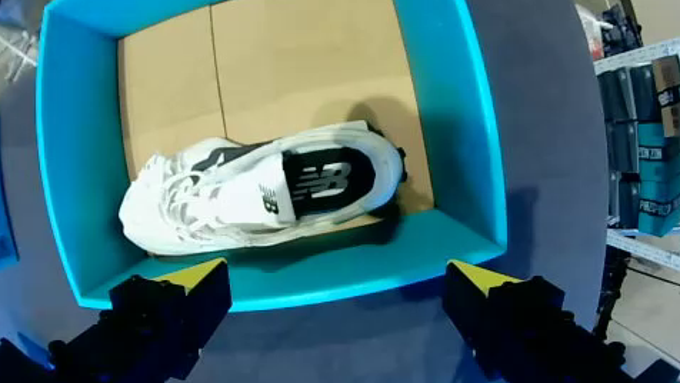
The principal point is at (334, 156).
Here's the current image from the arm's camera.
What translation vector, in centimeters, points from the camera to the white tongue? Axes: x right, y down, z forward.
(-6.5, 3.2, 22.2)

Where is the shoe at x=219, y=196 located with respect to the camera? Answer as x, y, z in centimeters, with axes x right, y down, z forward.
(-9.7, 3.3, 22.9)

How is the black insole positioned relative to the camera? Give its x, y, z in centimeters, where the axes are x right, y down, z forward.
(-1.1, 2.1, 27.2)

